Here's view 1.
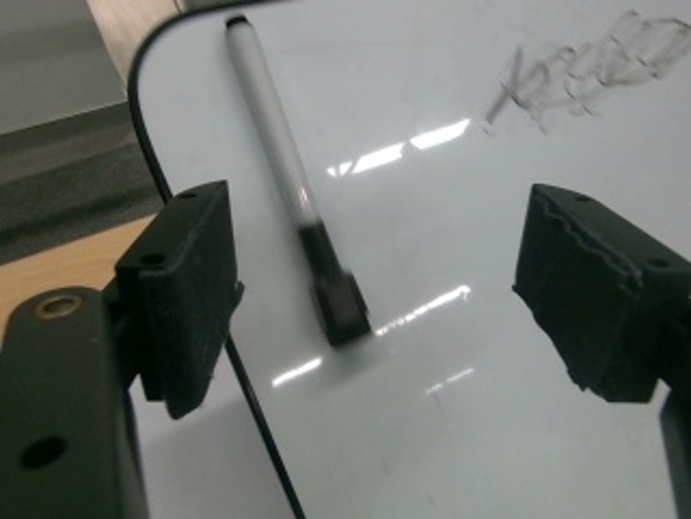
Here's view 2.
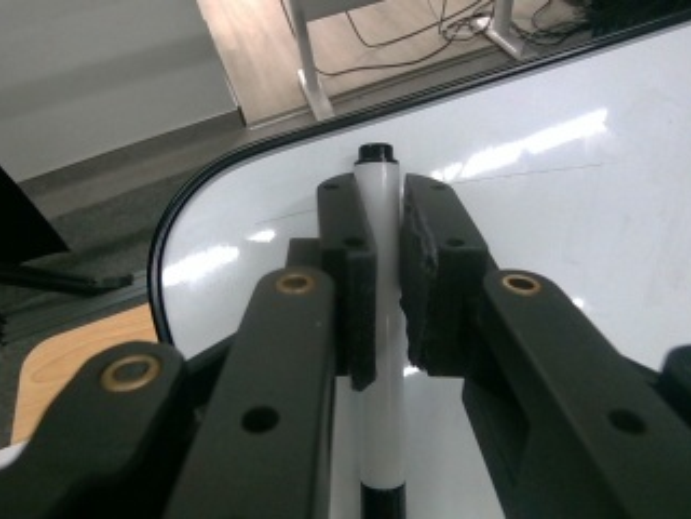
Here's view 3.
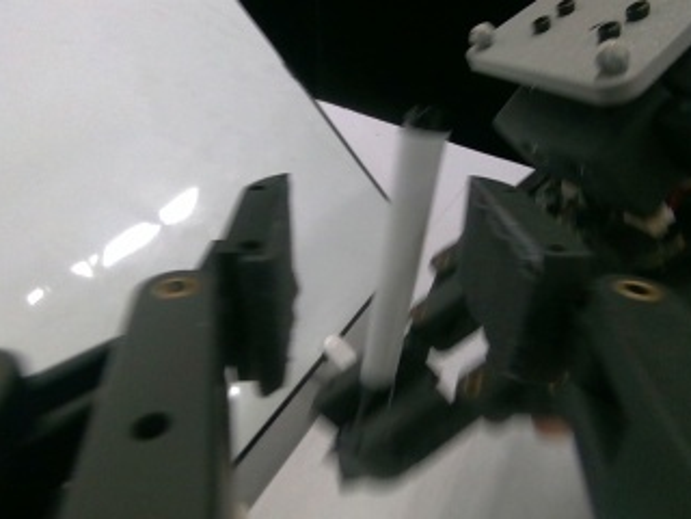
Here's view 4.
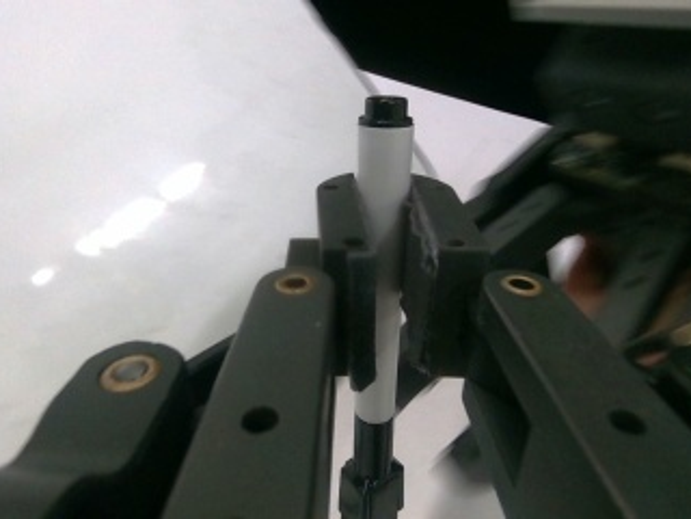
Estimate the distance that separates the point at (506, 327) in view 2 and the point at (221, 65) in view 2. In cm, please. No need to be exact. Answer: 154 centimetres
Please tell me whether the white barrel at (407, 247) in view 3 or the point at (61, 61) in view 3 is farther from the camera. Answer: the point at (61, 61) in view 3
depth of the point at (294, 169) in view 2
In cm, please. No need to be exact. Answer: 11 centimetres
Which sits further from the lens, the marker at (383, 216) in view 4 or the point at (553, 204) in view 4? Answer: the point at (553, 204) in view 4
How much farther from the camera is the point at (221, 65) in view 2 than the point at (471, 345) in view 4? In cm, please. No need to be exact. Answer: 135 centimetres
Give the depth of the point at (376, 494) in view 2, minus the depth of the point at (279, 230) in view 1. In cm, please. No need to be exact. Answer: -7 centimetres
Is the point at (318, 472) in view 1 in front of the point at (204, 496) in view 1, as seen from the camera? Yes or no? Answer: yes
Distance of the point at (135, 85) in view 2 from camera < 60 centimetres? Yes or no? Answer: no
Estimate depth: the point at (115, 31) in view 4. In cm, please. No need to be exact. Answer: 23 centimetres
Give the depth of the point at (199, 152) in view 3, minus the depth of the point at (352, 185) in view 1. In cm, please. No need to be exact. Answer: 7 centimetres
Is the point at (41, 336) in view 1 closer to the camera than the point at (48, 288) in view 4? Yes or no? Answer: yes
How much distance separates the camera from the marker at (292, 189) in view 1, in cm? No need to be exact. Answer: 17 centimetres
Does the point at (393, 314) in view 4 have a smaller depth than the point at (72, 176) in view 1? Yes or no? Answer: yes
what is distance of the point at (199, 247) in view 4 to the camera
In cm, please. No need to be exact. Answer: 27 centimetres
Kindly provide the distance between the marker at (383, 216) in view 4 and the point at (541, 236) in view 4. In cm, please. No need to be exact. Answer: 8 centimetres
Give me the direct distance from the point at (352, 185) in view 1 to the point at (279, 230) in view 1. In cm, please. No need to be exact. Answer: 3 centimetres
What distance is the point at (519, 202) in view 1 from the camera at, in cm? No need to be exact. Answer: 20 centimetres
